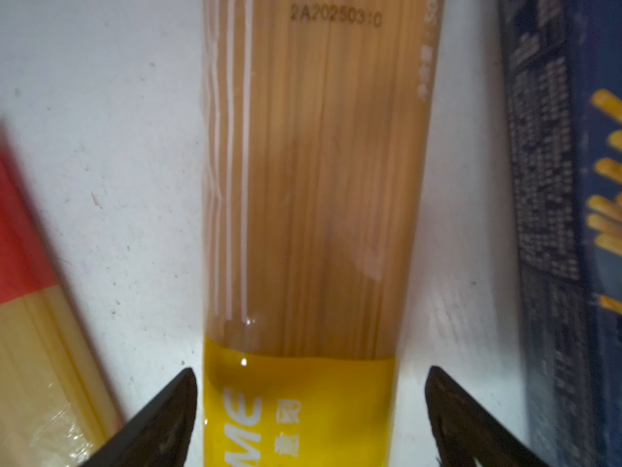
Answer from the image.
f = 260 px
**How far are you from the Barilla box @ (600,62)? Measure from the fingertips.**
I estimate 4.6 in.

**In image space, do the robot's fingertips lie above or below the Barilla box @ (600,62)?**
The robot's fingertips appear below the Barilla box @ (600,62) in the photo.

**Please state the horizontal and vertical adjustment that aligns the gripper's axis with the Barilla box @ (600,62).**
The gripper should go 2.7 in right and 3.7 in up.

